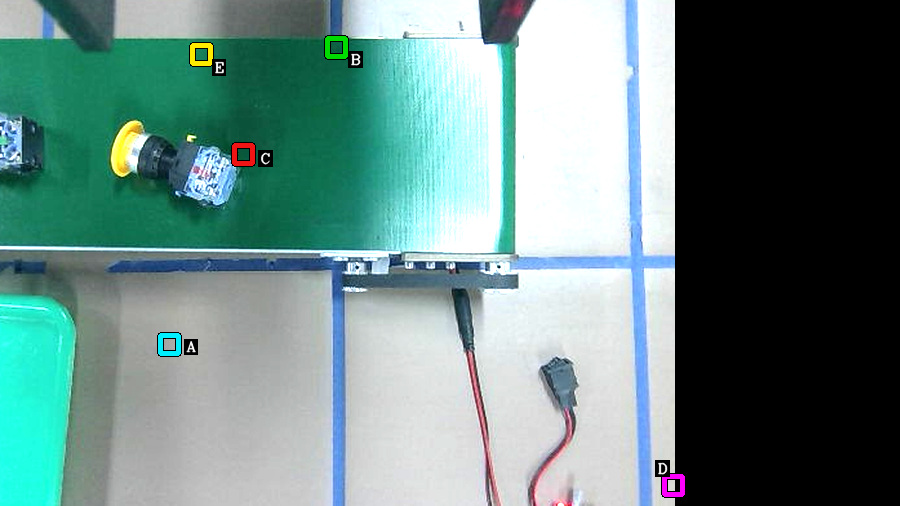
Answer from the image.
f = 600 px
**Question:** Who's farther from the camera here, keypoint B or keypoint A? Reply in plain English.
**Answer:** In terms of distance to the camera, between keypoint B and keypoint A the larger belongs to keypoint A.

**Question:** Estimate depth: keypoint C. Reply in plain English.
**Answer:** In camera coordinates, keypoint C has a depth of 0.40 m.

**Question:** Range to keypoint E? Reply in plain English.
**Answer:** The camera's distance to keypoint E comes out to 0.41 m.

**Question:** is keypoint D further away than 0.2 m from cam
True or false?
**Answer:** true

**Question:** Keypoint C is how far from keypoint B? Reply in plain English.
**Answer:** A string stretched from keypoint B to keypoint C would measure 0.09 m.

